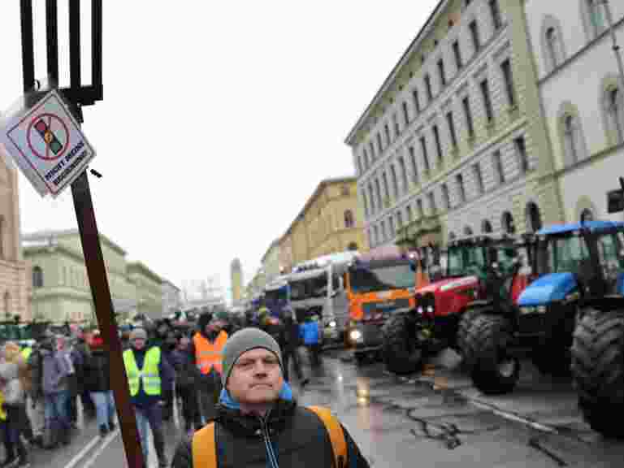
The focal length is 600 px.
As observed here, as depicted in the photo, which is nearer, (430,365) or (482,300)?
(482,300)

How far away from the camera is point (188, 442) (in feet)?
7.29

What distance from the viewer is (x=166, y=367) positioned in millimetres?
7510

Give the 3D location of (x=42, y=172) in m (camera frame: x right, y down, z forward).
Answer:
(-1.20, -0.27, 2.65)

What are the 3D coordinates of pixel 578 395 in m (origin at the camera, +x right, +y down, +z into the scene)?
(2.87, 1.73, 6.49)

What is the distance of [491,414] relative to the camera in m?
8.60

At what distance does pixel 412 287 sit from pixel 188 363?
880 cm

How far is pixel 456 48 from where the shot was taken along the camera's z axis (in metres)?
36.6

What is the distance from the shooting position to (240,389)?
223 cm

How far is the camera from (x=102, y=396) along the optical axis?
32.8ft

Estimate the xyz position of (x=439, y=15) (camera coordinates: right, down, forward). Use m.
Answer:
(7.83, -13.40, 36.88)

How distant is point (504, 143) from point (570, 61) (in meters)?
6.83

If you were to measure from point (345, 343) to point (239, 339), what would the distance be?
17385mm

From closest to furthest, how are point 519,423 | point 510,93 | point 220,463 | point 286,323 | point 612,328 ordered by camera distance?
point 220,463
point 612,328
point 519,423
point 286,323
point 510,93

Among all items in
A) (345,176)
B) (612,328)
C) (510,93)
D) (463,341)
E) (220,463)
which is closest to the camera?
(220,463)

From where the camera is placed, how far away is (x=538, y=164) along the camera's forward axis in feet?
92.9

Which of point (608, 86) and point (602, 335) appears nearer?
point (602, 335)

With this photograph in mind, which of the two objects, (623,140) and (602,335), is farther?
(623,140)

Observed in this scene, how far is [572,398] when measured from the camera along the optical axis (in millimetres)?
9032

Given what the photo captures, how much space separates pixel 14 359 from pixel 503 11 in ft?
91.9

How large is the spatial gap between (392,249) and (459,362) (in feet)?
96.9

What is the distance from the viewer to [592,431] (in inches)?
276

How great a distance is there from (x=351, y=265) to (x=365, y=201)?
43868 mm
